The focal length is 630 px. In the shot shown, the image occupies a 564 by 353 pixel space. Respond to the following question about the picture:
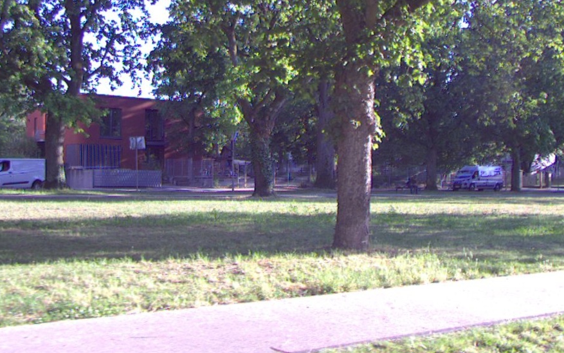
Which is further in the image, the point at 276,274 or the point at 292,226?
the point at 292,226

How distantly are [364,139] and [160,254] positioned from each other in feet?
12.5

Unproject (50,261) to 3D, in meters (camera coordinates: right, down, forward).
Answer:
(-2.95, 1.04, 7.81)

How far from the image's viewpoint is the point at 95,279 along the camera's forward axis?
6816mm

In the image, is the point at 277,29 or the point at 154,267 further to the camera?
the point at 277,29

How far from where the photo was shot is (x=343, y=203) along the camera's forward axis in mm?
10157

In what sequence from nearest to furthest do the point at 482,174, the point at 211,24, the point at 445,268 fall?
the point at 211,24 → the point at 445,268 → the point at 482,174

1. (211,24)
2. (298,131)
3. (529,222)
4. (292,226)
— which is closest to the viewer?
(211,24)

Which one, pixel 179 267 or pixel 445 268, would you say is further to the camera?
pixel 445 268

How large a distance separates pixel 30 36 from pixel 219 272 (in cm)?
2286

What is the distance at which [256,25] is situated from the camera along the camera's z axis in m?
8.19

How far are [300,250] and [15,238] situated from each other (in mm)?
4663

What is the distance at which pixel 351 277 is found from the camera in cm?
784

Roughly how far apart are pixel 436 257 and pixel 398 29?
12.3 ft

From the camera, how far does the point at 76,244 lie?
982 cm

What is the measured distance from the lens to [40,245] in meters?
9.49

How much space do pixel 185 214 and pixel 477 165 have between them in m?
54.9

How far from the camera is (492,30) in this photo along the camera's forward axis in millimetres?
13204

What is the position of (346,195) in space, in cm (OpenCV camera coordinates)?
(101, 29, 1019)

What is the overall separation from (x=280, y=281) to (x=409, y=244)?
4109 mm

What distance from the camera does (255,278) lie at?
741 cm

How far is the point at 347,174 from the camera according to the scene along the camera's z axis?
10.2m

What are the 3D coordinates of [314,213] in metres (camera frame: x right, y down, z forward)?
(0.83, 0.95, 17.31)
